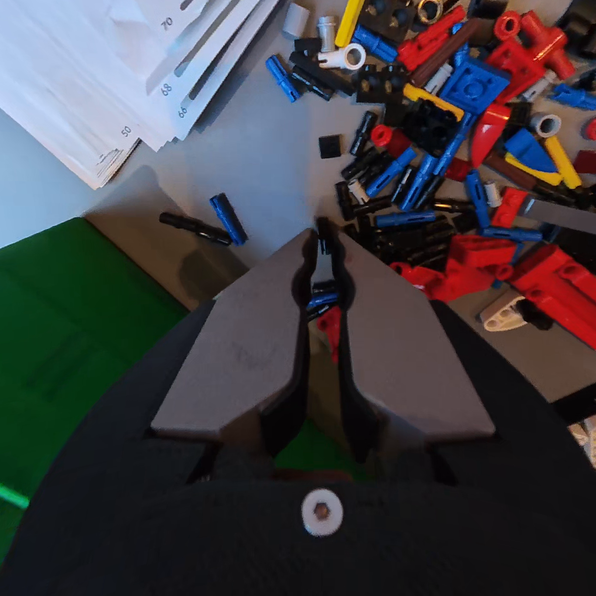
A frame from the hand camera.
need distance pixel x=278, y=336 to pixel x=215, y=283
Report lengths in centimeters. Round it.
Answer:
~11 centimeters
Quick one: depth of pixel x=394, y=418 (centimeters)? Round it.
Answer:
~7 centimeters
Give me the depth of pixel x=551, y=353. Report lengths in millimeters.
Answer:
~176 millimeters
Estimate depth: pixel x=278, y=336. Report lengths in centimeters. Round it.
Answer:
~9 centimeters
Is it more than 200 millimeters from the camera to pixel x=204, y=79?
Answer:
no
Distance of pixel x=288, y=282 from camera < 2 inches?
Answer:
no
